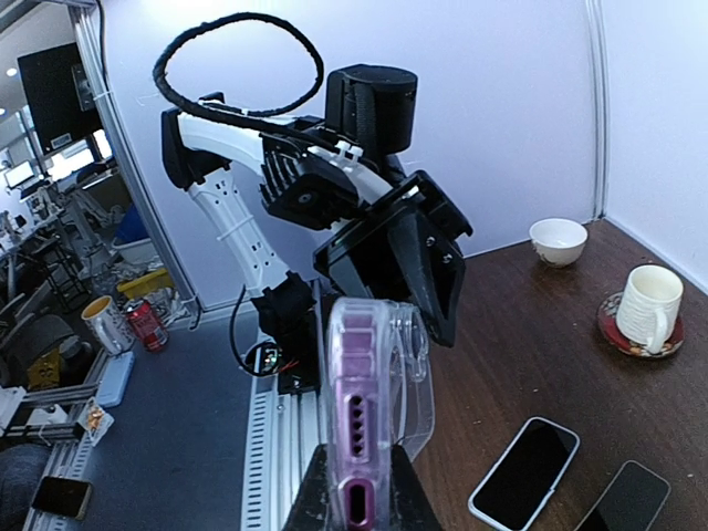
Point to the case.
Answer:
[412,377]

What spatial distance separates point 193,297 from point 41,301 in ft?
10.701

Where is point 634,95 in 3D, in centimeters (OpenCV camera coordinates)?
(57.6, -34.9, 58.6)

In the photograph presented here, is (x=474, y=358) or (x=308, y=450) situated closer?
(x=308, y=450)

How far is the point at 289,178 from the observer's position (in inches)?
7.02

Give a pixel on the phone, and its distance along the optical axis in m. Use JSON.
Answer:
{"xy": [360, 410], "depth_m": 0.061}

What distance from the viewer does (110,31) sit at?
49.9 centimetres

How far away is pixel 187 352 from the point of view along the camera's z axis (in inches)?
27.49

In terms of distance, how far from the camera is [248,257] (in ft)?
1.730

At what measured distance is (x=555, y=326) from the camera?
54.8 centimetres

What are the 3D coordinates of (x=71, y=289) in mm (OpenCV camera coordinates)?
(-2841, 261, 2953)

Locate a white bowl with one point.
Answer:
(555, 237)

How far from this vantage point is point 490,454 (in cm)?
40.0

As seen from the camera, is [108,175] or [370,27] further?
[108,175]

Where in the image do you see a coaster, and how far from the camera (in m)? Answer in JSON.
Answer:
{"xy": [610, 323], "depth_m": 0.498}

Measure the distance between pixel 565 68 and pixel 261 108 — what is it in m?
0.642

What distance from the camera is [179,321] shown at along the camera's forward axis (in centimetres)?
79.7

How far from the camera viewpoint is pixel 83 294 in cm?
286.8

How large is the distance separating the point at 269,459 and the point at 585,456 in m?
0.412

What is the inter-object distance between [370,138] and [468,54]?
1.682 feet
